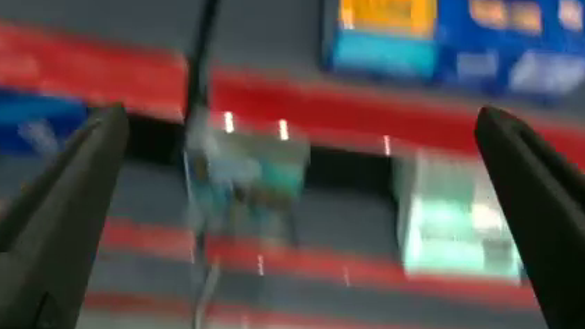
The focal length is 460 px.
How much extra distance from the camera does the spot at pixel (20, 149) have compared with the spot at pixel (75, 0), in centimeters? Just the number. 36.2
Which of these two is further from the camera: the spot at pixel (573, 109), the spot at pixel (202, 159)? spot at pixel (202, 159)
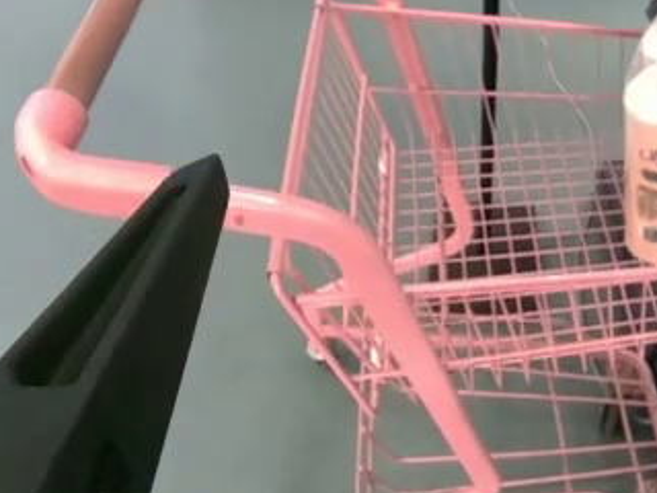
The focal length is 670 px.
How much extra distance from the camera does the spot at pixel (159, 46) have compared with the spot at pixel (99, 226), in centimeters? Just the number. 43.2
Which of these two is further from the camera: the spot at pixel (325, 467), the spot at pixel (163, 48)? spot at pixel (163, 48)
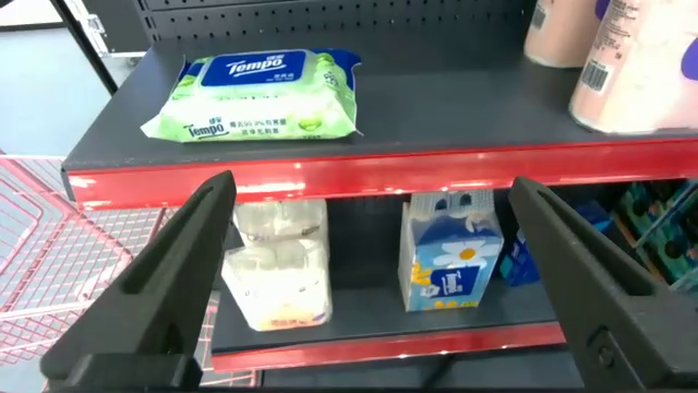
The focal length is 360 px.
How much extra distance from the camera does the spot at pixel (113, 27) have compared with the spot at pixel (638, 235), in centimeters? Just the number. 157.9
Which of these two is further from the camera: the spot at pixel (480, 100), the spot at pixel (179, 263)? spot at pixel (480, 100)
